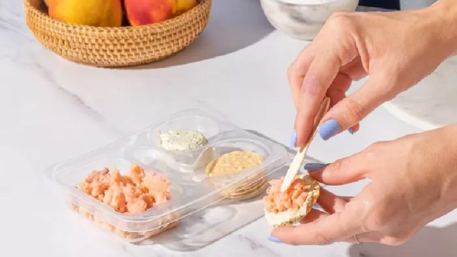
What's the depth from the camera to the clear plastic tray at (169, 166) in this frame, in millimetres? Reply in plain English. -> Estimated at 1083mm.
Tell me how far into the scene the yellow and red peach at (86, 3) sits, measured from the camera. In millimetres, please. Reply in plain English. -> 1256mm or so.
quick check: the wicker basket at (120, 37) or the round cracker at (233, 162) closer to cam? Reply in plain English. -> It looks like the round cracker is nearer.
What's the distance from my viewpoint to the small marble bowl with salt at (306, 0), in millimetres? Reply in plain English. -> It's roughly 1318mm from the lens.
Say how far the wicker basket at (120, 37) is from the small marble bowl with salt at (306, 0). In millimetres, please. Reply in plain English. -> It's about 197mm.
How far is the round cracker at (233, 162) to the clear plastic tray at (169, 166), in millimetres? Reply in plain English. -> 59mm or so.
